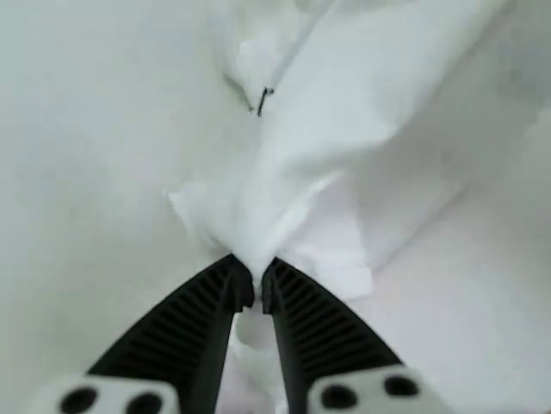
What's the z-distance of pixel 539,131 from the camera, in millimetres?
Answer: 195 mm
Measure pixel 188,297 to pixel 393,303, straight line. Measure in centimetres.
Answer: 15.8 cm
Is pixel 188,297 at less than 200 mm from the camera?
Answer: Yes
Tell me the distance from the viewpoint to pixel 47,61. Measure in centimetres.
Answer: 23.5 cm
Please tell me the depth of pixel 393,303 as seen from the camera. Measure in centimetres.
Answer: 23.0 cm
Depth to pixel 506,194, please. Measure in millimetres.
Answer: 205 mm
